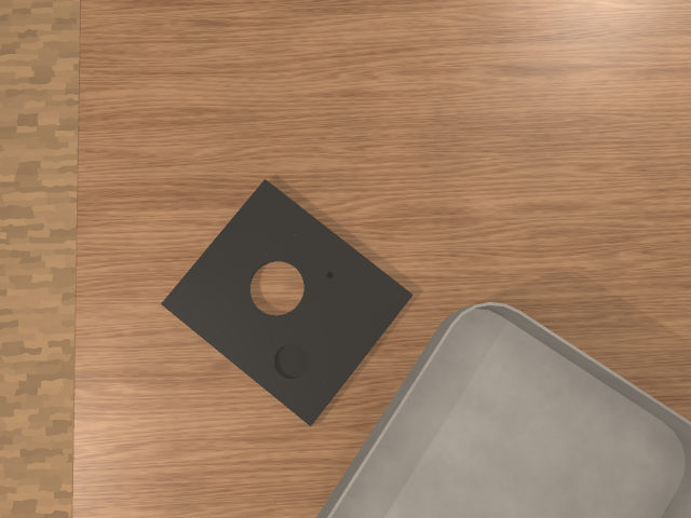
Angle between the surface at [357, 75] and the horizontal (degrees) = 0 deg
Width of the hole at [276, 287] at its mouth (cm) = 4.8 centimeters
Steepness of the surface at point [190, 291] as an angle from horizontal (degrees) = 0 deg
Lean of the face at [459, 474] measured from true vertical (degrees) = 90 deg
